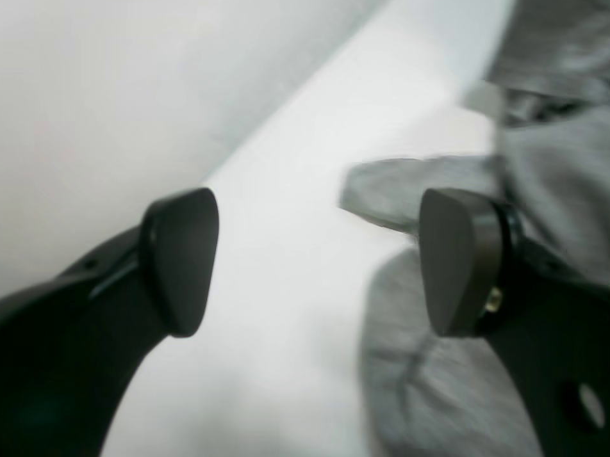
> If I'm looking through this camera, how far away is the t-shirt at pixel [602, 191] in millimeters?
approx. 223mm
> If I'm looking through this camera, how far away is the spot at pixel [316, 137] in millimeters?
approx. 473mm
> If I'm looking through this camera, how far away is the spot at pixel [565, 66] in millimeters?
approx. 292mm
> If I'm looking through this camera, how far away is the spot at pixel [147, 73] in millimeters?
approx. 520mm
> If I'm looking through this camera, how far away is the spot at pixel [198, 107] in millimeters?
approx. 576mm
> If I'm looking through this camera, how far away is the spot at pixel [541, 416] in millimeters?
approx. 68mm
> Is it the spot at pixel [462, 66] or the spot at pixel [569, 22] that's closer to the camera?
the spot at pixel [569, 22]
